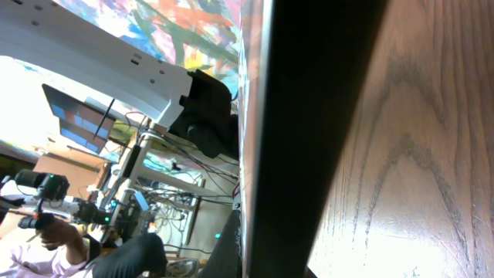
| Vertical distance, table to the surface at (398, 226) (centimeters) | 0.0 |
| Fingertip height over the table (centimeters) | 17.5 |
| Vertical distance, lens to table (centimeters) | 23.4 |
